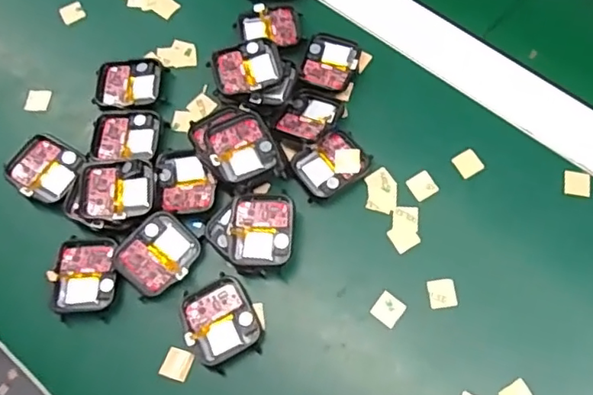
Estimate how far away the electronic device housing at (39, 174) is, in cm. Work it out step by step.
Opposite edges: (15, 154), (71, 188)
Physical size ≈ 4.1 cm
Size in the image = √((71 − 15)² + (188 − 154)²) = 66 px
Focal length ≈ 570 px
Depth = focal length × physical size / size in the image = 570 × 4.1 / 66 = 35.4 cm
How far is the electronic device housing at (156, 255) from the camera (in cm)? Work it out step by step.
Opposite edges: (185, 226), (129, 282)
Physical size ≈ 4.6 cm
Size in the image = √((185 − 129)² + (282 − 226)²) = 79 px
Depth = focal length × physical size / size in the image = 570 × 4.6 / 79 = 33.2 cm
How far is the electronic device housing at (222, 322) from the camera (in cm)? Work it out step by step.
Opposite edges: (184, 341), (252, 303)
Physical size ≈ 4.4 cm
Size in the image = √((252 − 184)² + (341 − 303)²) = 78 px
Depth = focal length × physical size / size in the image = 570 × 4.4 / 78 = 32.2 cm
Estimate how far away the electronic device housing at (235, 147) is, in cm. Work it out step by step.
Opposite edges: (210, 167), (269, 132)
Physical size ≈ 4.1 cm
Size in the image = √((269 − 210)² + (167 − 132)²) = 69 px
Depth = focal length × physical size / size in the image = 570 × 4.1 / 69 = 33.9 cm
